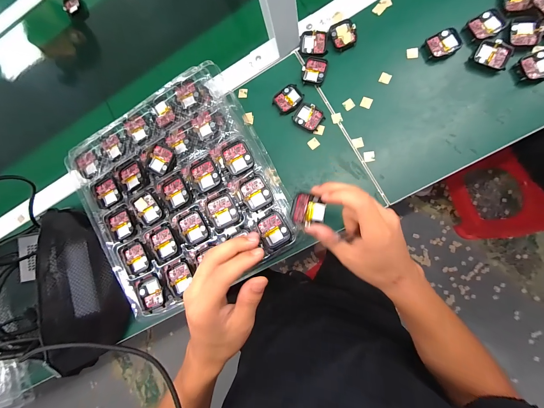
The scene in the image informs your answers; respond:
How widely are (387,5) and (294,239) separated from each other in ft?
1.314

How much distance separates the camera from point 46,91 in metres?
0.976

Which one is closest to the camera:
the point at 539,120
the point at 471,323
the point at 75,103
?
the point at 539,120

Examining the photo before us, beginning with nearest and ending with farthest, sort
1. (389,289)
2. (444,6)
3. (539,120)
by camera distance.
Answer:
(389,289)
(539,120)
(444,6)

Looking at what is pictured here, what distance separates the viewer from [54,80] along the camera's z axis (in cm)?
98.3

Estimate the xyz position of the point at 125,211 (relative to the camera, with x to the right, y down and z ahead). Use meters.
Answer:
(-0.217, 0.012, 0.347)

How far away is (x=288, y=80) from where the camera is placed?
1.281ft

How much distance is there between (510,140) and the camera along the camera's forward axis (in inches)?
12.94

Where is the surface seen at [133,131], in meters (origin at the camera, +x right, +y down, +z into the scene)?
(-0.214, -0.112, 0.362)

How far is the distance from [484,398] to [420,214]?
0.850 m

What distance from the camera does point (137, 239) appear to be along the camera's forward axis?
0.342m

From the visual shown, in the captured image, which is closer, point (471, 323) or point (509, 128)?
point (509, 128)

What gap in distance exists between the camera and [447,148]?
1.139 ft

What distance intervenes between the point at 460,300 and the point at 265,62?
3.762 feet

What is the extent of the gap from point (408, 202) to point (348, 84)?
0.841 m

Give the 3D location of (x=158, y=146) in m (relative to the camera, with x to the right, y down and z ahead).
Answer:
(-0.165, -0.084, 0.341)

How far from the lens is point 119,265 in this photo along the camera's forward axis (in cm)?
35.5

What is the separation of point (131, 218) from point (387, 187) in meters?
0.383

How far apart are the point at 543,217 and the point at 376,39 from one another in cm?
71.2

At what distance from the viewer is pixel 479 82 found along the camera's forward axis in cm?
34.4

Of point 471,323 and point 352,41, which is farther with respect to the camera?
point 471,323

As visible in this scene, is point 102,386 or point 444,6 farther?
point 102,386

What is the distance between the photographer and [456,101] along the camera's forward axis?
351 millimetres
